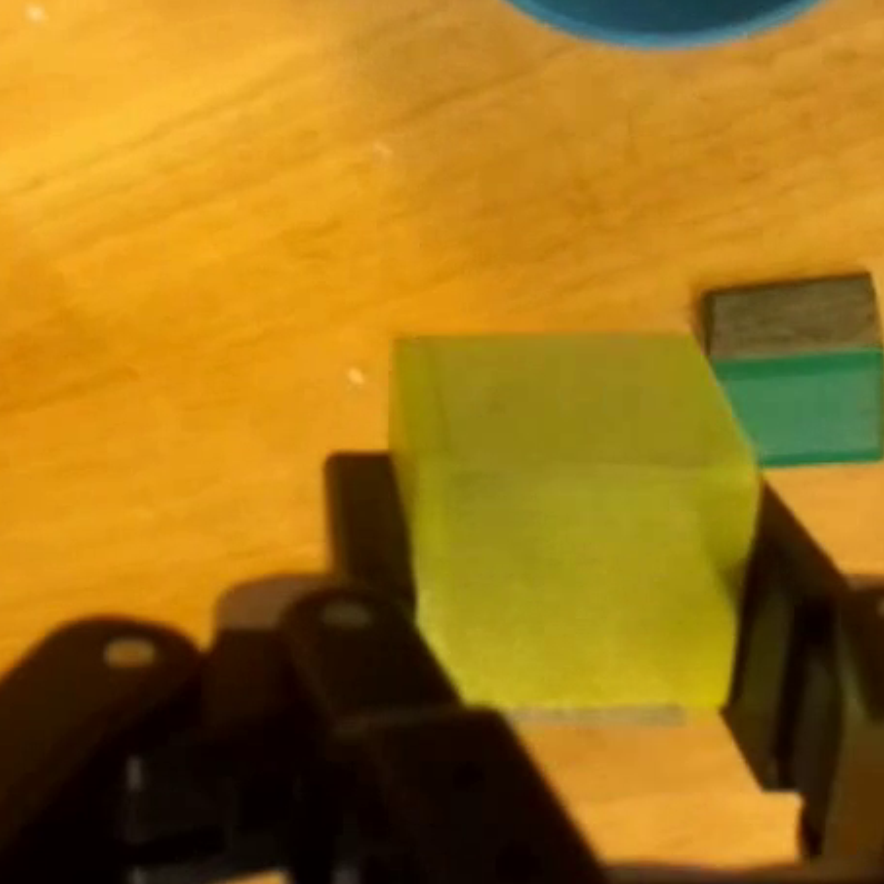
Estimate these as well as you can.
How far from the camera would you say the green block located at x=810, y=402 is? Tell me briefly.
Answer:
Estimated at 0.333m.
How far from the camera would you say the yellow block located at x=578, y=529 is? Tell me briefly.
Answer:
Estimated at 0.145m.
How far from the camera would you say the cup located at x=685, y=2 is? Tell me briefly.
Answer:
Estimated at 0.226m.
Measure the width of the yellow block located at x=578, y=529 from the image. Tell me briefly.
Answer:
0.035m wide.
